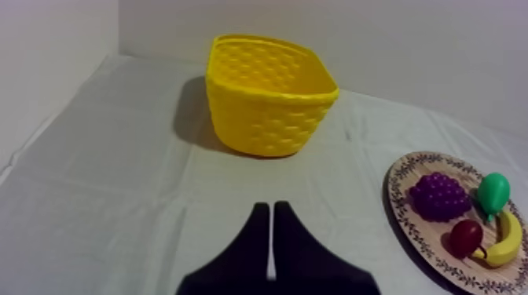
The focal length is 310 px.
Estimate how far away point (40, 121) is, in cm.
40.2
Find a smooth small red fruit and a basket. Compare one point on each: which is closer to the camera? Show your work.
Smooth small red fruit: at (466, 235), depth ≈ 33.5 cm
Basket: at (281, 116), depth ≈ 39.7 cm
Depths: 33.5 < 39.7
Closer to the camera: smooth small red fruit
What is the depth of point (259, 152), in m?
0.442
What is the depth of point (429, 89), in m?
0.692
